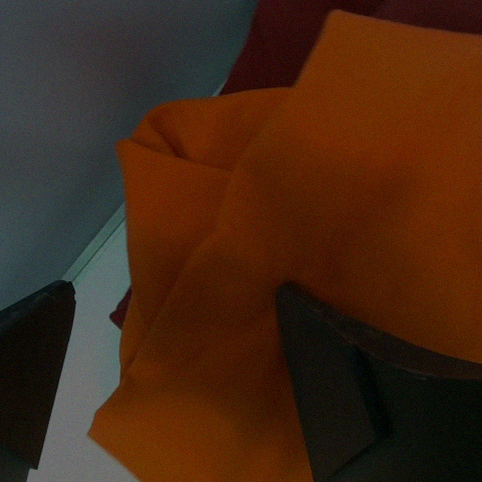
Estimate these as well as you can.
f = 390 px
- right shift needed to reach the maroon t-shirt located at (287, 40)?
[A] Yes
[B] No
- A
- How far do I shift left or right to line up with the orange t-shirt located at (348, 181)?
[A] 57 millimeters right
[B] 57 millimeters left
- A
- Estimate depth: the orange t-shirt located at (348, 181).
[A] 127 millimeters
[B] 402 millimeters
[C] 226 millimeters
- A
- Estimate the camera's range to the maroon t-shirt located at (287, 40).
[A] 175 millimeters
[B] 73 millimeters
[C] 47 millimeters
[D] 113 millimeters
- A
